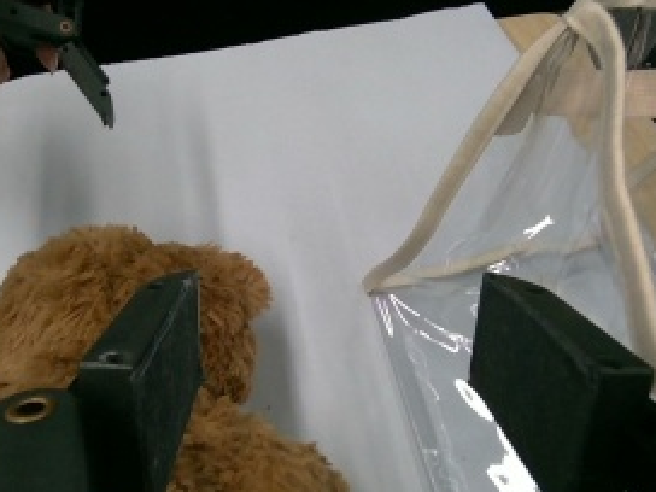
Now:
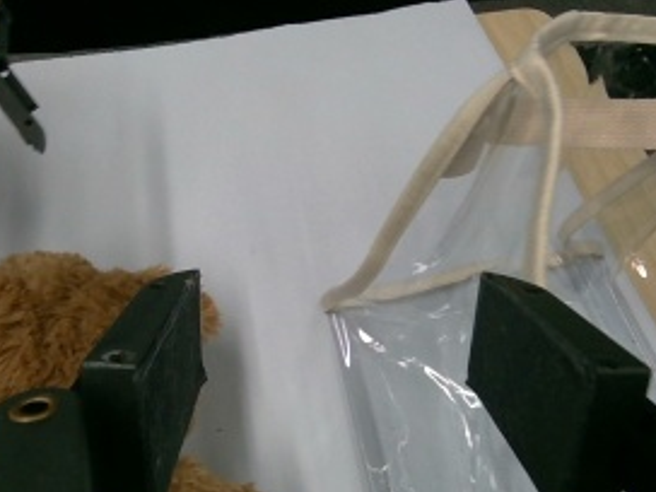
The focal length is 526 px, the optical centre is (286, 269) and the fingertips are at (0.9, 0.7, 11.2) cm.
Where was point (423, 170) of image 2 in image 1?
[476, 127]
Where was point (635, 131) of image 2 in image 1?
out of view
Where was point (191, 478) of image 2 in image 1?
[261, 430]
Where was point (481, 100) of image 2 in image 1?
[535, 52]
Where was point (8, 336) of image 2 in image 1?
[80, 293]
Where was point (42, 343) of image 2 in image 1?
[112, 300]
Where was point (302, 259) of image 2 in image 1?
[341, 245]
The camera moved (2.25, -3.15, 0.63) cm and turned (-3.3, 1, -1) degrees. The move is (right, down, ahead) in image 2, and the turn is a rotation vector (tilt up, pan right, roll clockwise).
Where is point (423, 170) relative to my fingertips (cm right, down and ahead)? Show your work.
In image 1: (476, 127)
Lens distortion: small
With the camera's turn undone = (476, 127) rotated by (3.3, -1, 1) degrees = (472, 98)
Shift in y = 98 - 170 = -72 px
Pixels from centre = 98 - 269 = -171 px
Depth = (focal length * move down - pixels from centre * move ahead) / shift = (526 * (-3.15) - (-171) * 0.63) / (-72) = (-1656.9 - (-107.73)) / (-72) = -1549.17 / (-72) = 21.5 cm
Right of the camera = (x - centre x) * depth / focal length = (423 - 286) * 21.5 / 526 = 5.6 cm
Down from the camera = (y - centre y) * depth / focal length = (170 - 269) * 21.5 / 526 = -4.0 cm
From the fingertips = (right, down, depth) - fingertips = (5.6, -4.0, 21.5) - (0.9, 0.7, 11.2) = (4.7, -4.7, 10.3) cm
Would closing now pinch that exact spot? no
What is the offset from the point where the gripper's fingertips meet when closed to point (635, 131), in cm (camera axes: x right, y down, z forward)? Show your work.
In image 1: out of view, so can't triangulate
Estimated depth ≈ 26.4 cm
Right of the camera ≈ 17.7 cm
Down from the camera ≈ -7.0 cm
From the fingertips = (right, down, depth) - fingertips = (17.7, -7.0, 26.4) - (0.9, 0.7, 11.2) = (16.8, -7.7, 15.2) cm
Would closing now pinch that exact spot? no
